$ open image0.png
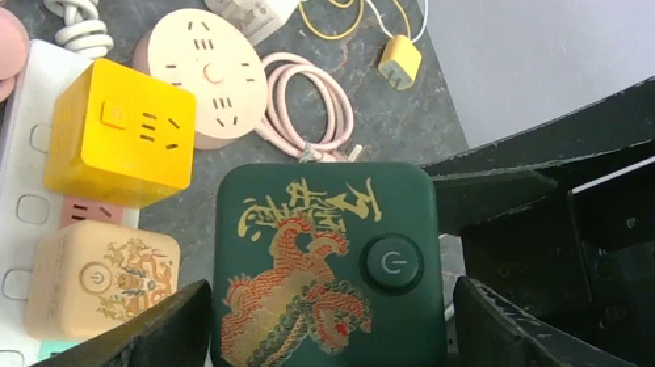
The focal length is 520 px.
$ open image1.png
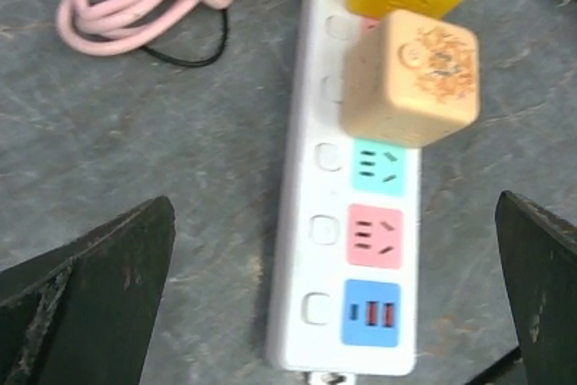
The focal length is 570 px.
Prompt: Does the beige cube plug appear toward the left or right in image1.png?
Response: Right

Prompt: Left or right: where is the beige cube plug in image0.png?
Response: Left

